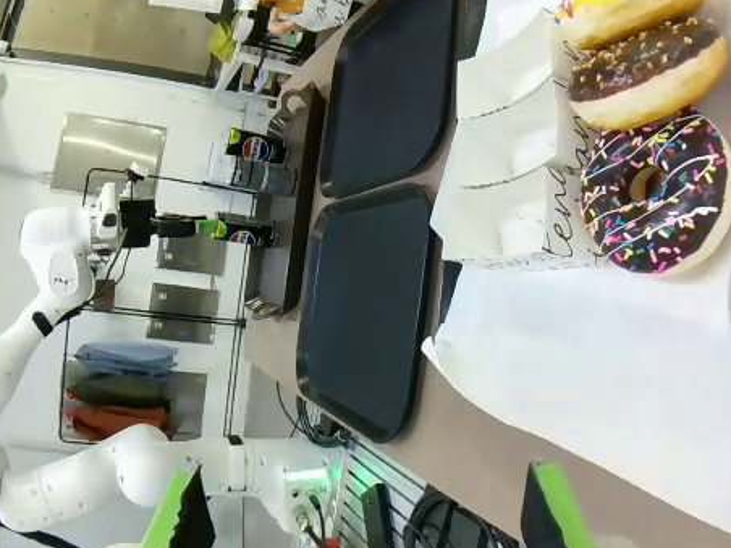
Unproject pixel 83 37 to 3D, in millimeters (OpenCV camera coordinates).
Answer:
(-1752, -1522, 3235)

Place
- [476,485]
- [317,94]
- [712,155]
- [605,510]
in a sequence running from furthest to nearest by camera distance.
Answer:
[317,94] > [476,485] > [605,510] > [712,155]

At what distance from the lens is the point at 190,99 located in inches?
134.63

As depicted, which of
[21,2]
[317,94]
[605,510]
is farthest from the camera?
[21,2]

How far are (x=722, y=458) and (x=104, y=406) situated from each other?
345.5 cm

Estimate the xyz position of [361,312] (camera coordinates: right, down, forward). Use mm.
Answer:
(-4, 41, 627)

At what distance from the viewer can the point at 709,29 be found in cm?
21.8

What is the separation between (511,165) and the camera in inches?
14.05

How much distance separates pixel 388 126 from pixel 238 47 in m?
2.001

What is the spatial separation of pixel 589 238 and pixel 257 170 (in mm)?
628

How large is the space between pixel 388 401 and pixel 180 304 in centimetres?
294.5

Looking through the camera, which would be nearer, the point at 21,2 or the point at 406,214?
the point at 406,214

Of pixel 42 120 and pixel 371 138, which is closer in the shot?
pixel 371 138

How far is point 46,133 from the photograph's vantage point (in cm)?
317.2

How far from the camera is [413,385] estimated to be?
52.3cm

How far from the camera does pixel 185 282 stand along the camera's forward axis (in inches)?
129.27

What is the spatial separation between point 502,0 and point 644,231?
0.275 m

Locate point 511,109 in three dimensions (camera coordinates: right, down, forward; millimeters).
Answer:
(94, -106, 361)

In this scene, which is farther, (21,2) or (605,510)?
(21,2)

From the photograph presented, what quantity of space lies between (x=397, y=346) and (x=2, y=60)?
3680 mm

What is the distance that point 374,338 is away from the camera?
589 millimetres

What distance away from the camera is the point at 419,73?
0.574 metres

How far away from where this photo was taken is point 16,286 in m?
3.138
